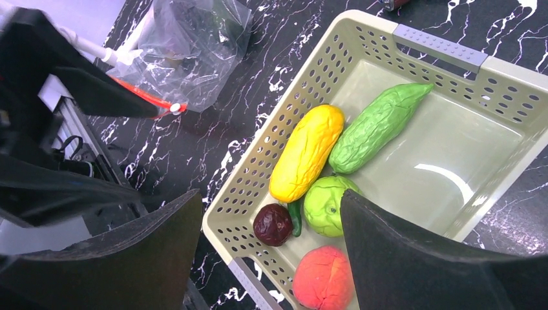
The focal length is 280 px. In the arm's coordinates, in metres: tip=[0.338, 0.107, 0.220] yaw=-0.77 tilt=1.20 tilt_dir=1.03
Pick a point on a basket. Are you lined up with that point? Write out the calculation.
Basket: pixel (440, 174)
Where the gripper would land if lowered vertically: (360, 213)
Error right in the picture: about 0.085 m
Error up in the picture: about 0.036 m
Picture right, in the arm's axes = (cos(yaw), sin(yaw)) = (cos(-0.77), sin(-0.77)) = (0.718, -0.696)
Picture up, in the arm's axes = (-sin(yaw), cos(yaw)) = (0.696, 0.718)
Move = error right * picture right + error up * picture up = 0.085 * (0.718, -0.696) + 0.036 * (0.696, 0.718) = (0.086, -0.033) m
New position = tip + move = (0.338, 0.107) + (0.086, -0.033) = (0.424, 0.074) m
Length of the move = sqrt(0.086^2 + (-0.033)^2) = 0.092 m
Lined up (within 0.02 m)? 0.092 >= 0.02, so no
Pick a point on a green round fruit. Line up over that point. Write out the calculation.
Green round fruit: pixel (324, 195)
Where the gripper would land if lowered vertically: (360, 213)
Error right in the picture: about -0.020 m
Error up in the picture: about 0.016 m
Picture right, in the arm's axes = (cos(yaw), sin(yaw)) = (cos(-0.77), sin(-0.77)) = (0.718, -0.696)
Picture up, in the arm's axes = (-sin(yaw), cos(yaw)) = (0.696, 0.718)
Move = error right * picture right + error up * picture up = -0.020 * (0.718, -0.696) + 0.016 * (0.696, 0.718) = (-0.003, 0.025) m
New position = tip + move = (0.338, 0.107) + (-0.003, 0.025) = (0.335, 0.132) m
Length of the move = sqrt((-0.003)^2 + 0.025^2) = 0.025 m
Lined up before moving (within 0.02 m)? 0.025 >= 0.02, so no
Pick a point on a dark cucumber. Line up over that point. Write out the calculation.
Dark cucumber: pixel (293, 206)
Where the gripper would land if lowered vertically: (360, 213)
Error right in the picture: about -0.070 m
Error up in the picture: about 0.010 m
Picture right, in the arm's axes = (cos(yaw), sin(yaw)) = (cos(-0.77), sin(-0.77)) = (0.718, -0.696)
Picture up, in the arm's axes = (-sin(yaw), cos(yaw)) = (0.696, 0.718)
Move = error right * picture right + error up * picture up = -0.070 * (0.718, -0.696) + 0.010 * (0.696, 0.718) = (-0.043, 0.056) m
New position = tip + move = (0.338, 0.107) + (-0.043, 0.056) = (0.295, 0.163) m
Length of the move = sqrt((-0.043)^2 + 0.056^2) = 0.071 m
Lined up before moving (within 0.02 m)? 0.071 >= 0.02, so no
